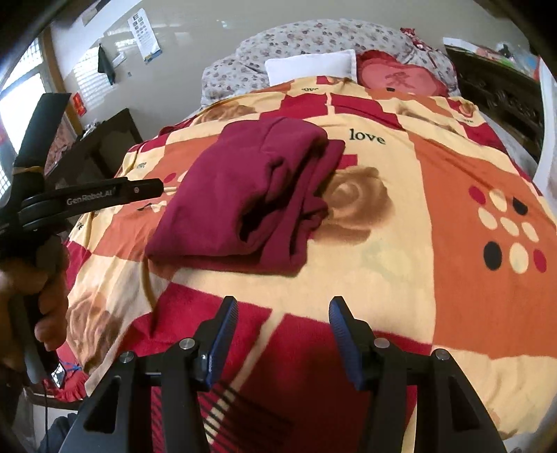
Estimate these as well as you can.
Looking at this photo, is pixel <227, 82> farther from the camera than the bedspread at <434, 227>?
Yes
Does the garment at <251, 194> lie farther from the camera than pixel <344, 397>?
Yes
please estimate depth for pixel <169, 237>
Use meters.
It's roughly 0.207 m from the lens.
